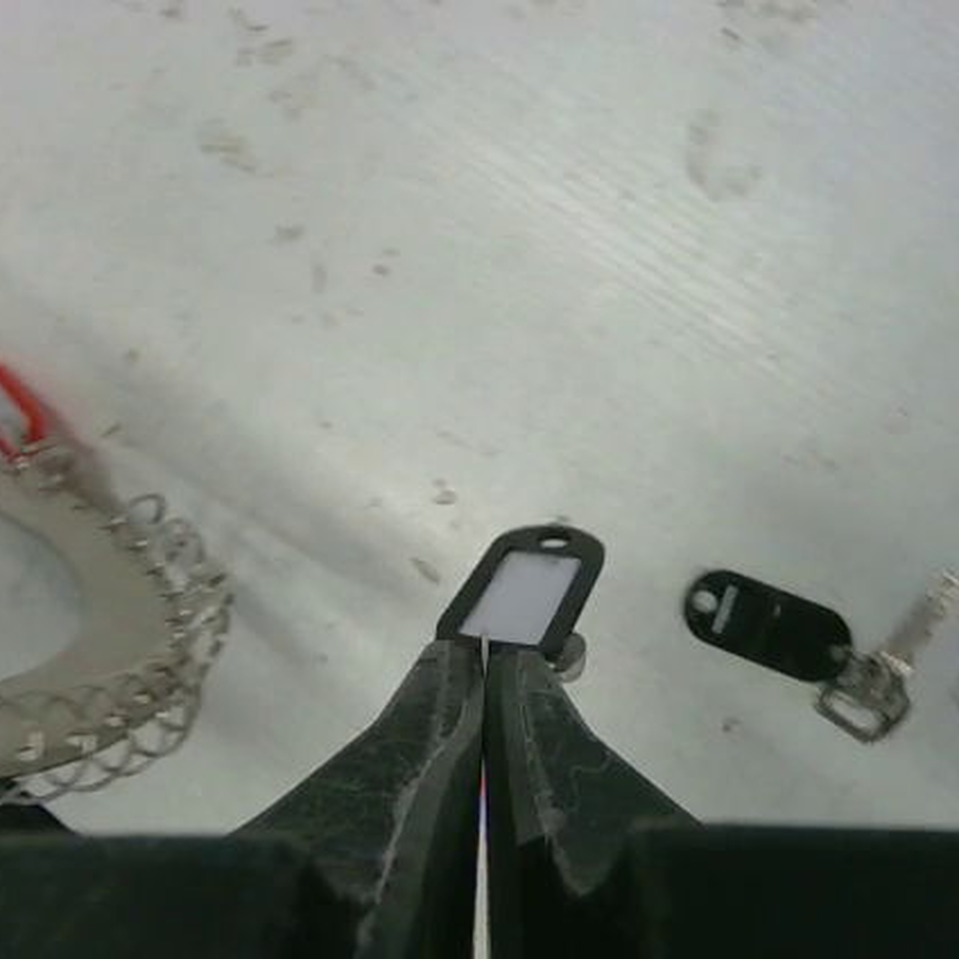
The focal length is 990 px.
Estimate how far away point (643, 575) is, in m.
0.29
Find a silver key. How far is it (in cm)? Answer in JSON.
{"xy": [865, 706], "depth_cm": 27.9}
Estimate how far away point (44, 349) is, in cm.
33.1
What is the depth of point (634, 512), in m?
0.29
